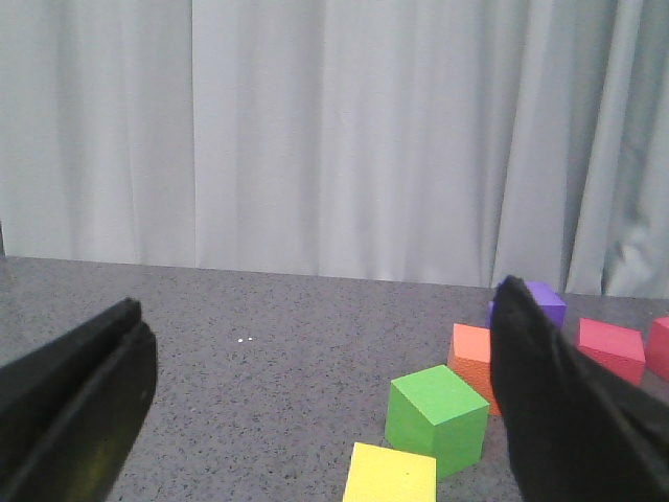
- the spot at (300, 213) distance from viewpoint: 29 inches.
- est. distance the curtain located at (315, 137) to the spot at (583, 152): 14 inches.
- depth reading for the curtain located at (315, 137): 28 inches.
